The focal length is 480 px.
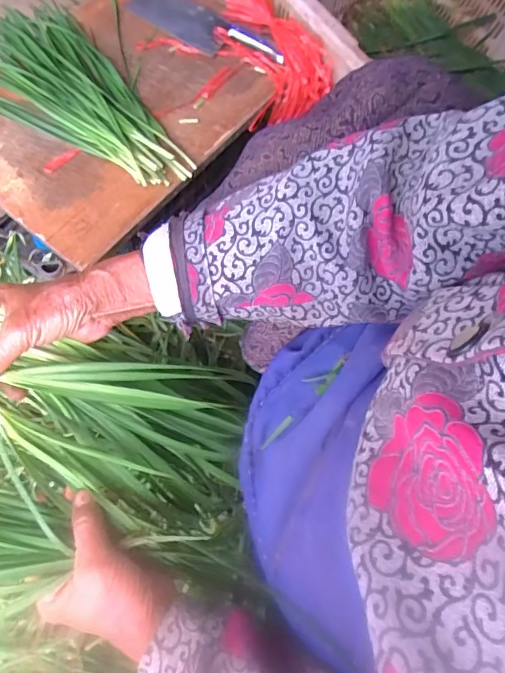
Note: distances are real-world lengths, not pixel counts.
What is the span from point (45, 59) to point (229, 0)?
1.031 ft

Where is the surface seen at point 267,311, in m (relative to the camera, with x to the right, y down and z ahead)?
(0.011, -0.023, 0.401)

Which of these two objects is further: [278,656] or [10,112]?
[10,112]

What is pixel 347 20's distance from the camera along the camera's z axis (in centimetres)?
108.8

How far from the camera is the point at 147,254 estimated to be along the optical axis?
14.74 inches

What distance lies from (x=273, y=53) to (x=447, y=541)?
729mm

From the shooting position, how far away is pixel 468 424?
235mm

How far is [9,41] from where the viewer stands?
69.1 cm

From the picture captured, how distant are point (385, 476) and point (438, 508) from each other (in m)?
0.04

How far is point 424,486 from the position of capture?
254 mm

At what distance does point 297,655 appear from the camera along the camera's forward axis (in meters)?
0.38

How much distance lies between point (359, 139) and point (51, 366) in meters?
0.30

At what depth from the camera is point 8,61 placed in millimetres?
676

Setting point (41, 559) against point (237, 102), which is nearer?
point (41, 559)

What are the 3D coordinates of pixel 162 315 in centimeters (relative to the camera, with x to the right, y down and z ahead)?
(-7.4, -1.8, 39.2)

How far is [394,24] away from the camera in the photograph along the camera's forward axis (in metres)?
1.03

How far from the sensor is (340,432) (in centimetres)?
38.4

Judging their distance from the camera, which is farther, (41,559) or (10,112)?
(10,112)

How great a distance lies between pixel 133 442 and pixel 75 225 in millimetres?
333

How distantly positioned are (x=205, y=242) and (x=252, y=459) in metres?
0.18

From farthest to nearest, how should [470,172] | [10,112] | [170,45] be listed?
[170,45] > [10,112] > [470,172]

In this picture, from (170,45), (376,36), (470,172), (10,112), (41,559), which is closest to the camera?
(470,172)

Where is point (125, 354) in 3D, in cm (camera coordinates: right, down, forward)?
(-17.3, 2.2, 65.3)
